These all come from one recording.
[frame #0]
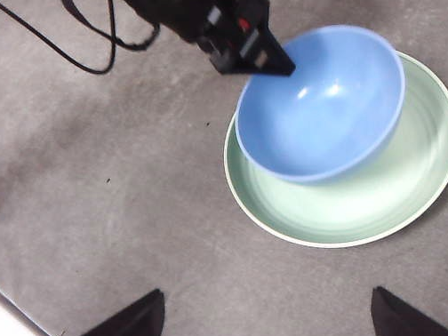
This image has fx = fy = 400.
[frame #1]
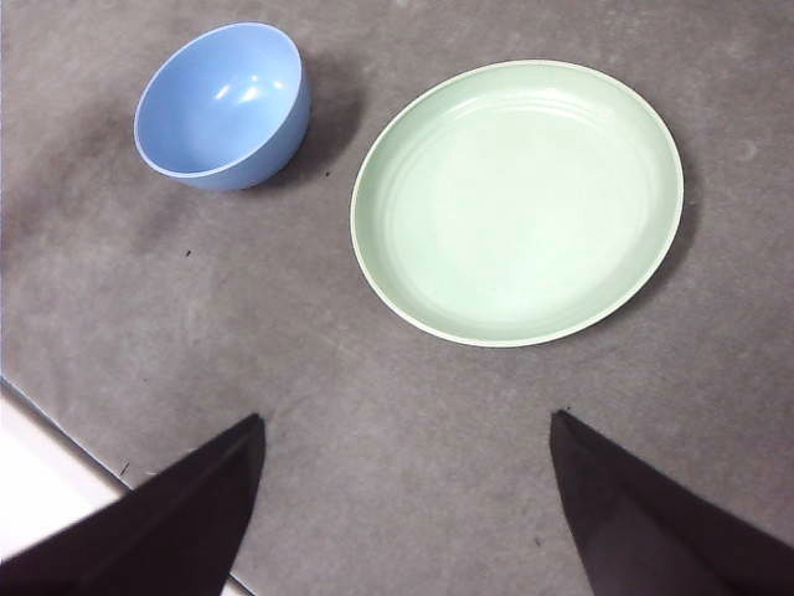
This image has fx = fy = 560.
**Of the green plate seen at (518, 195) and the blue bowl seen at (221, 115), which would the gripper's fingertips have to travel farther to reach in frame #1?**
blue bowl

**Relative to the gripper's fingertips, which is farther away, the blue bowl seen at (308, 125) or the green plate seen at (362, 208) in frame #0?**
blue bowl

